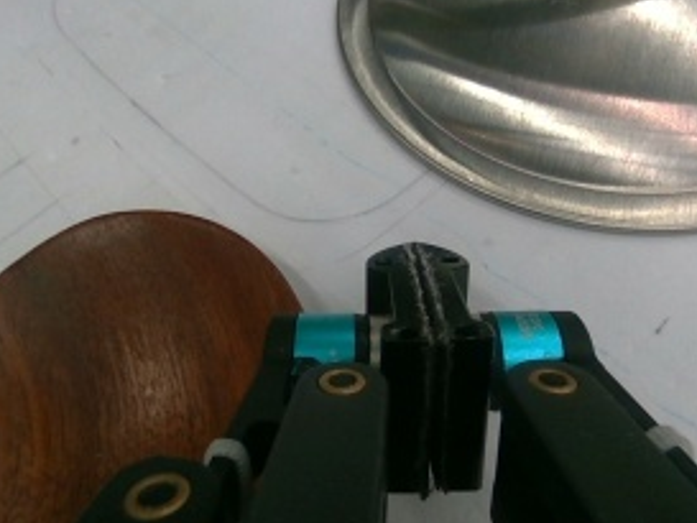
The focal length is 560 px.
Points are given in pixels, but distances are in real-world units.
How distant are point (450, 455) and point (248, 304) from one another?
0.050 m

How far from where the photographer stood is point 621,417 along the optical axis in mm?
56

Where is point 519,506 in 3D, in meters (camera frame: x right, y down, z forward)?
(0.019, 0.028, 0.062)

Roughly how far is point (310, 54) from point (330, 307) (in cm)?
7.7

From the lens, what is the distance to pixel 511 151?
0.126 m

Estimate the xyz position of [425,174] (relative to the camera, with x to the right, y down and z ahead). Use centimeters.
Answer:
(1.8, -2.0, 13.2)

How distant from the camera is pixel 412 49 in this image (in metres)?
0.144

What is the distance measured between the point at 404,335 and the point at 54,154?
0.397 ft

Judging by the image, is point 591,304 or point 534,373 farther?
point 591,304

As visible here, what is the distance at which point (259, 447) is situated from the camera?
6.3 cm

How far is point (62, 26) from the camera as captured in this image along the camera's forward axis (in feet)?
0.569

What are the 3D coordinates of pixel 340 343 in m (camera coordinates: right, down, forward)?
(-0.001, 0.011, 0.071)

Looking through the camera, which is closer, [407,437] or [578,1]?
[407,437]

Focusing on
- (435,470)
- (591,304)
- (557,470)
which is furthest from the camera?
(591,304)

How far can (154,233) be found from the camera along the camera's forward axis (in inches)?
4.47

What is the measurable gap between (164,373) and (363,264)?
4.7 cm

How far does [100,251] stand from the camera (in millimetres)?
113

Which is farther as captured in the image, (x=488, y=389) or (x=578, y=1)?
(x=578, y=1)

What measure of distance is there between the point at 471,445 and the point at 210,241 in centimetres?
6.5

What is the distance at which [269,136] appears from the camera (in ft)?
0.468

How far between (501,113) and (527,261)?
0.121 ft

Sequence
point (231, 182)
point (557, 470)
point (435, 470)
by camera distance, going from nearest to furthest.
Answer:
point (557, 470)
point (435, 470)
point (231, 182)

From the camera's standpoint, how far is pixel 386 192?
0.131 metres
